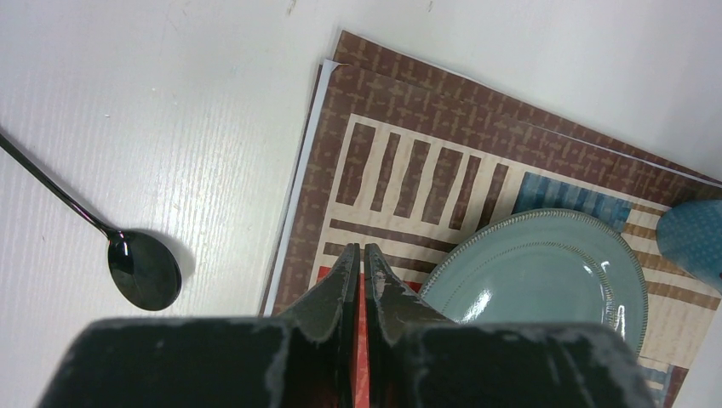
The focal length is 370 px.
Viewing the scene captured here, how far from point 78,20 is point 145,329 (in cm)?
24.6

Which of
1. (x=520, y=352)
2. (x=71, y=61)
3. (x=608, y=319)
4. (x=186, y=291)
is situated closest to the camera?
(x=520, y=352)

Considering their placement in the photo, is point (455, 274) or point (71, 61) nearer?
point (71, 61)

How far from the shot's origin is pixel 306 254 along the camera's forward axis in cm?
25.6

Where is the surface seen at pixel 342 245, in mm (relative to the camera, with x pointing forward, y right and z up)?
(260, -17, -28)

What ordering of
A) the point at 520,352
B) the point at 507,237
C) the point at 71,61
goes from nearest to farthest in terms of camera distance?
1. the point at 520,352
2. the point at 71,61
3. the point at 507,237

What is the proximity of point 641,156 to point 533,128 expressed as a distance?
10.5 centimetres

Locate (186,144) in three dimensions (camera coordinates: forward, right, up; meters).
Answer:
(0.226, -0.111, 0.037)

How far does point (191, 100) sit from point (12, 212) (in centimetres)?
12.2

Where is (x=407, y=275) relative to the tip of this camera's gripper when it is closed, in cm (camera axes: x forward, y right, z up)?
(12.6, 3.2, -3.4)

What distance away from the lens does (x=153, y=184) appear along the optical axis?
227 mm

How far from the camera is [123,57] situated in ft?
0.69

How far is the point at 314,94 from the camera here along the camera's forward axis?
0.23 meters

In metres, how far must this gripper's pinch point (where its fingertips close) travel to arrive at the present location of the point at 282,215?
0.11

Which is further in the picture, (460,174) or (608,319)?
(608,319)

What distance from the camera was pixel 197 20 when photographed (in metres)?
0.21

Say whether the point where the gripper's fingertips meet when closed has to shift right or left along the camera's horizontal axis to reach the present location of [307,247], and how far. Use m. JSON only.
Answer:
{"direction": "left", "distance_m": 0.039}

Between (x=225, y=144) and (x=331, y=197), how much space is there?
76 mm

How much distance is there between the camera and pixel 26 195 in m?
0.21

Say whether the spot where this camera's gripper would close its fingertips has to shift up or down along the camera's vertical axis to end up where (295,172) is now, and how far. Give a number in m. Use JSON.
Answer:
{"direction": "up", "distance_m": 0.041}

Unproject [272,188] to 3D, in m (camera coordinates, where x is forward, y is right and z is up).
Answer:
(0.243, -0.062, 0.011)

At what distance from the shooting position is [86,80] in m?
0.21

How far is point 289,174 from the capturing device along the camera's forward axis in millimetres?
243

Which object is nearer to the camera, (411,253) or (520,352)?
(520,352)

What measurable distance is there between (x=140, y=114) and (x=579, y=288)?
1.128 feet

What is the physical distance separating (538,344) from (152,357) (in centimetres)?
3.3

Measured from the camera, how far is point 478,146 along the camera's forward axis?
0.26 metres
